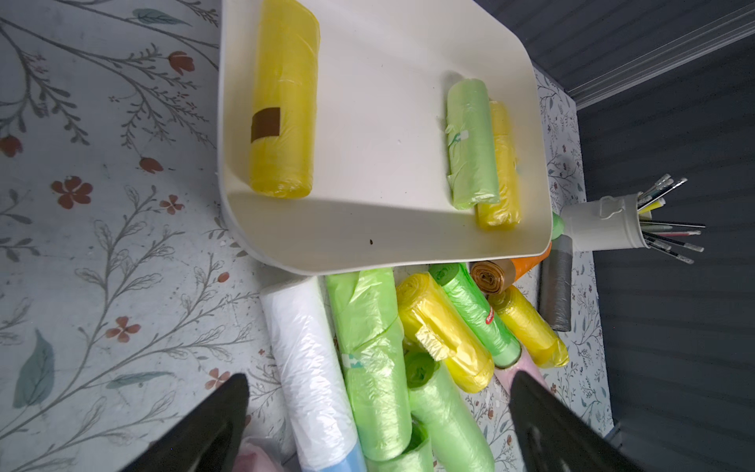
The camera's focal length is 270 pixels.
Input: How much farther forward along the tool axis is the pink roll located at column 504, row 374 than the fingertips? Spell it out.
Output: one hundred fifty-two millimetres
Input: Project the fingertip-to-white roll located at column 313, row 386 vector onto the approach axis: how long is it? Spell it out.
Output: fifty-two millimetres
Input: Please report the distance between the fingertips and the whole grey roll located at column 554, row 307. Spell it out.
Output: four hundred twenty-three millimetres
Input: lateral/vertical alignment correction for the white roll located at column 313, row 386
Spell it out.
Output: forty-two millimetres to the left, seventy-five millimetres down
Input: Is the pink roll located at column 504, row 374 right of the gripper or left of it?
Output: right
